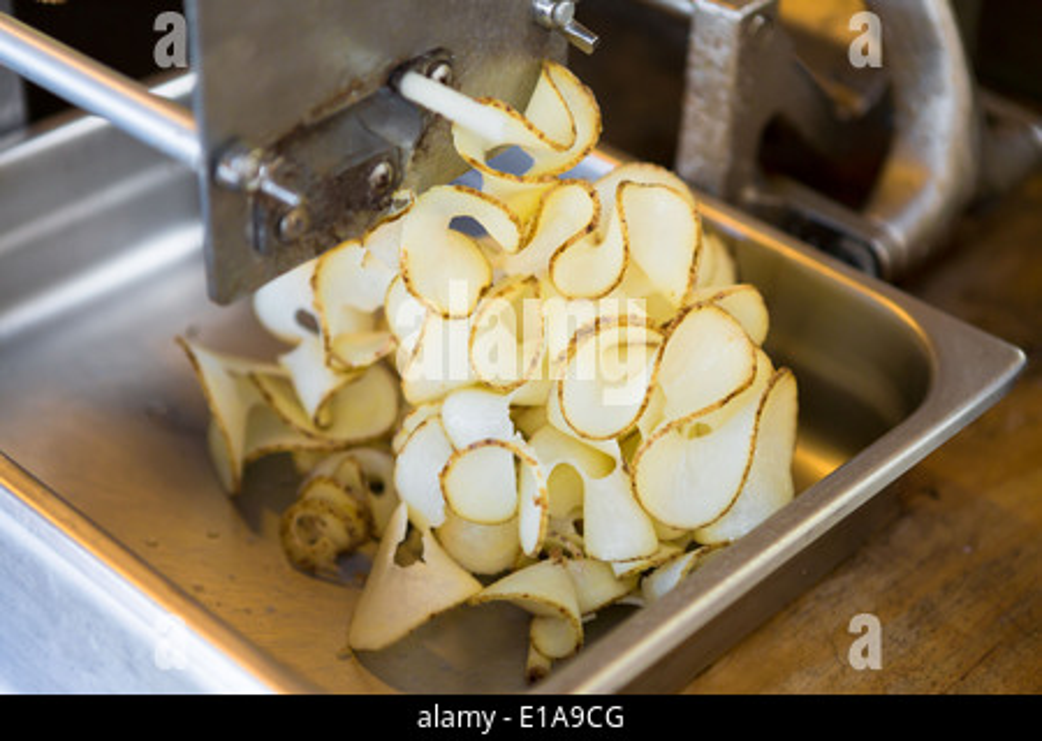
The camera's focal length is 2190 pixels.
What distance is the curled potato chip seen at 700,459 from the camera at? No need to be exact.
Approximately 30 in.
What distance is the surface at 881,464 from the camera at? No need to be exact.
Approximately 30 in.
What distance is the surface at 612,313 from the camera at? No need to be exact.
Approximately 30 in.
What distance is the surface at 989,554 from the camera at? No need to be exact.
Approximately 32 in.
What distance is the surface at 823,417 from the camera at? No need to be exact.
Approximately 35 in.
